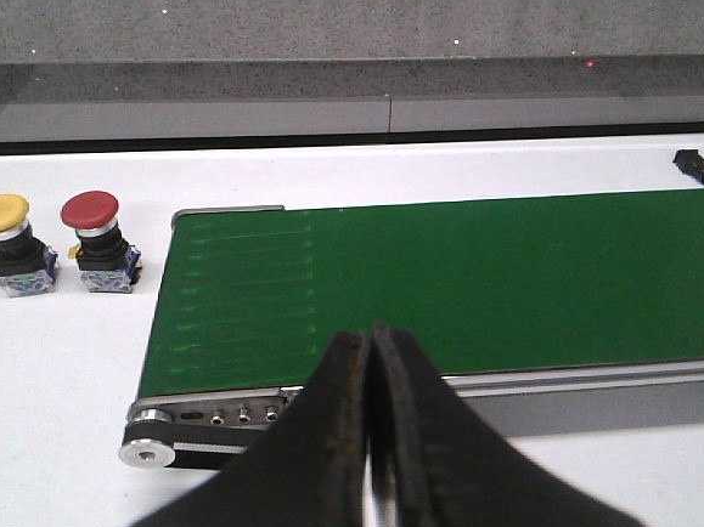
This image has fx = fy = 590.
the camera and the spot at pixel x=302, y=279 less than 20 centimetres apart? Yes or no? No
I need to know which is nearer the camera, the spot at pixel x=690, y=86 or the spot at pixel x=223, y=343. The spot at pixel x=223, y=343
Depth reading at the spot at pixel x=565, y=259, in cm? 39.5 centimetres
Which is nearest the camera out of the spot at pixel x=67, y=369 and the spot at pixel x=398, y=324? The spot at pixel x=398, y=324
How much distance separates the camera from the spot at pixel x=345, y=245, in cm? 40.6 centimetres
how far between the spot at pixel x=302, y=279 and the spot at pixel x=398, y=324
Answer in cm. 7.1 centimetres
